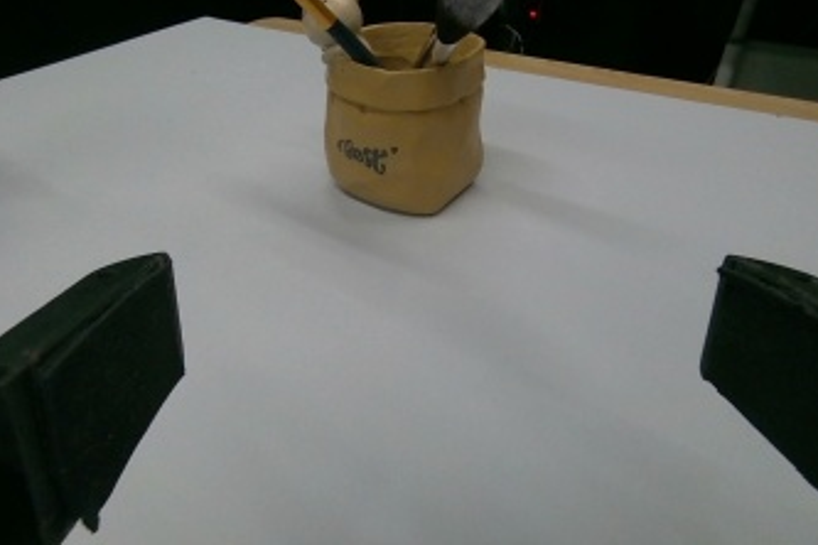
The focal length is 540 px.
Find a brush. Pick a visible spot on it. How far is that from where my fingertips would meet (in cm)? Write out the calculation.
Where the fingertips would meet: pixel (434, 281), depth ≈ 11.2 cm
Brush: pixel (477, 1), depth ≈ 18.5 cm
Ahead = object depth - fingertip depth = 18.5 - 11.2 = 7.3 cm
Right of the fingertips ≈ 2.1 cm
Down from the fingertips ≈ -9.3 cm
Distance = sqrt(ahead^2 + right^2 + down^2) = sqrt(7.3^2 + 2.1^2 + (-9.3)^2) = 12.0 cm
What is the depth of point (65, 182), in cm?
33.2
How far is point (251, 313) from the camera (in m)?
0.227
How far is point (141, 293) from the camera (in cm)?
7.6
